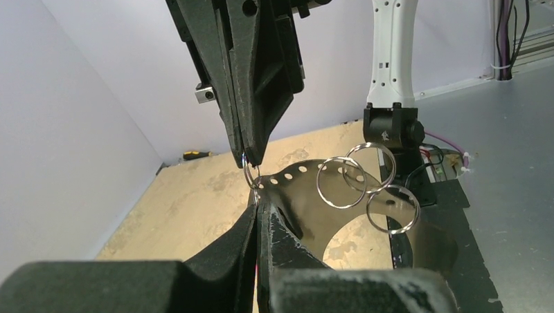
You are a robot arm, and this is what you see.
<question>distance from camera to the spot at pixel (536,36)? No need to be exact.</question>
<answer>29in</answer>
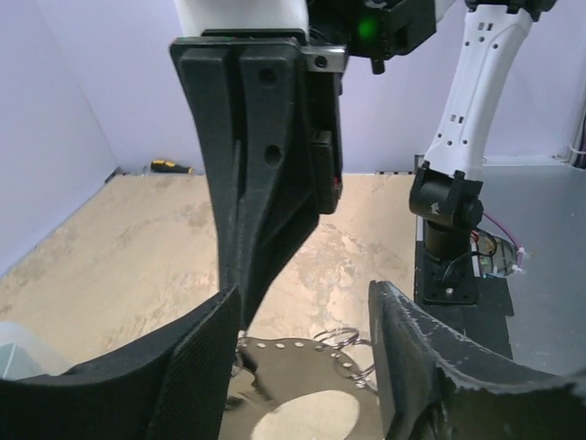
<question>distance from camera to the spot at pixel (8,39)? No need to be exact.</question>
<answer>31in</answer>
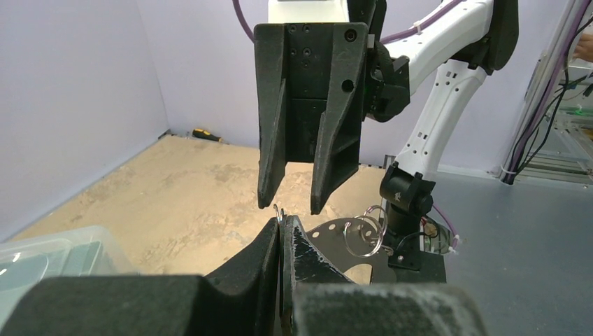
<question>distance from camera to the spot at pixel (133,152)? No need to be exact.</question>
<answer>35in</answer>
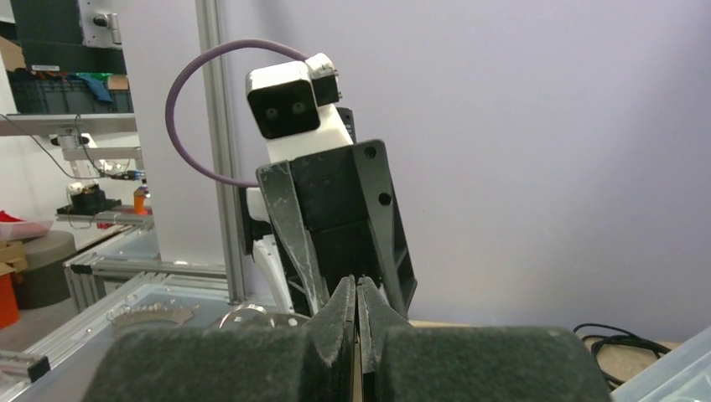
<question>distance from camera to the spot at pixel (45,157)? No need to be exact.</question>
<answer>96in</answer>
